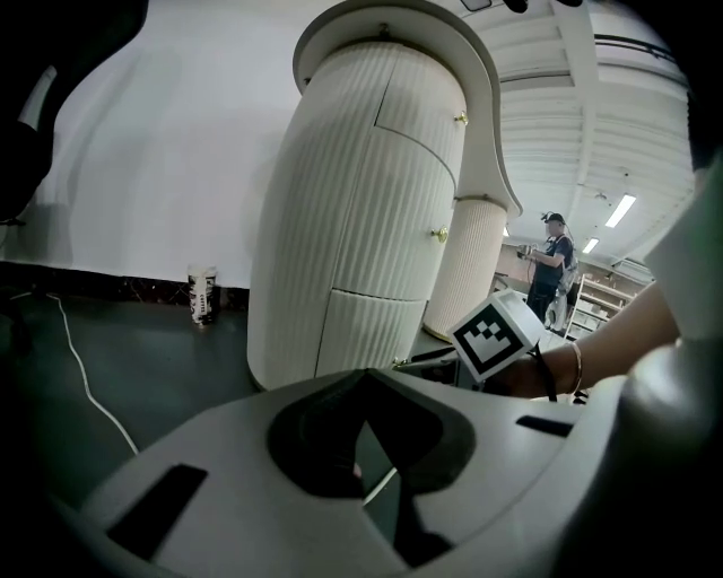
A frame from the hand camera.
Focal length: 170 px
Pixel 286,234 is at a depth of 21.6 cm.
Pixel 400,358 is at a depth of 28.9 cm.
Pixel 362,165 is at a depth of 18.4 cm.
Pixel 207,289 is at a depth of 38.2 cm.
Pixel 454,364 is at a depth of 17.4 cm.
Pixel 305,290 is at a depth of 22.2 cm.
